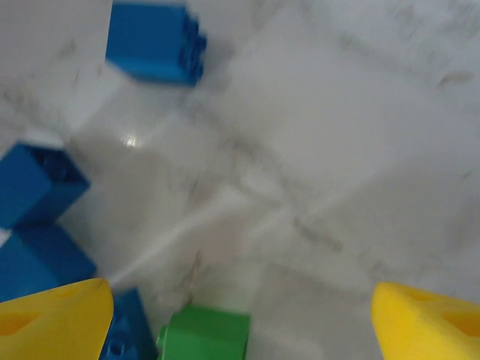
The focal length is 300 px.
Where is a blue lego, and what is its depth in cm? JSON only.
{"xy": [155, 44], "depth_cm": 14.2}
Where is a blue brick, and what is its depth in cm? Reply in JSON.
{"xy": [40, 259], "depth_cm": 15.2}
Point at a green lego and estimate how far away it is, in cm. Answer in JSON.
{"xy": [200, 333], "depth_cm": 14.1}
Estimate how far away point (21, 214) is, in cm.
15.1
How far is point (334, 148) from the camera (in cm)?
16.1
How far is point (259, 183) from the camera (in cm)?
16.6
